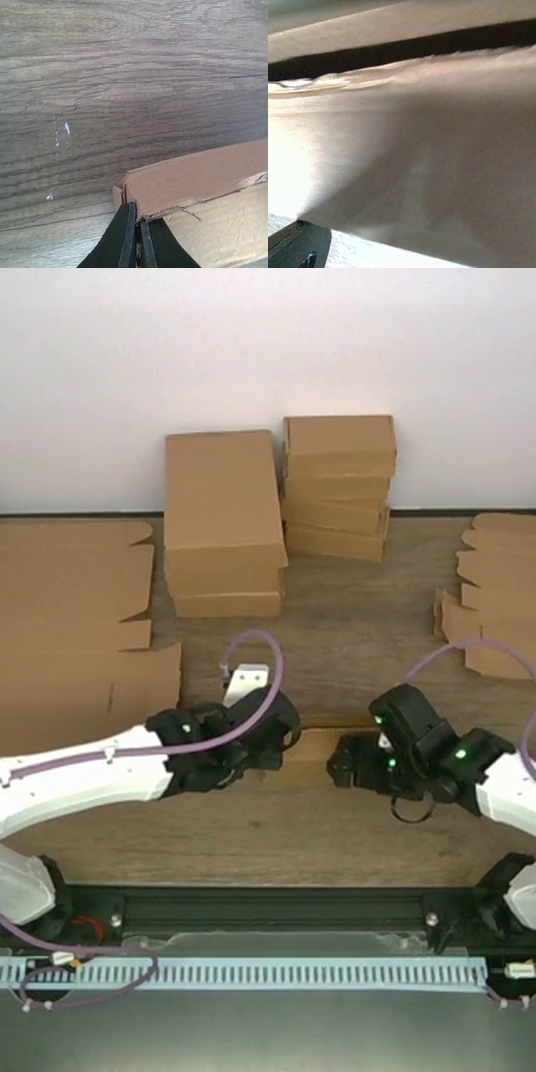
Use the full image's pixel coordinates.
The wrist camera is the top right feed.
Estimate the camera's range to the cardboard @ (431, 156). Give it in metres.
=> 0.155 m
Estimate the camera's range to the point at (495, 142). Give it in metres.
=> 0.135 m
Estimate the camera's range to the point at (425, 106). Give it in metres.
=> 0.157 m
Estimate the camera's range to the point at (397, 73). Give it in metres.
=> 0.169 m
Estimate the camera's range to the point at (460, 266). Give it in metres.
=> 0.159 m
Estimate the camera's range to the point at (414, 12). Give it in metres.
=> 0.158 m
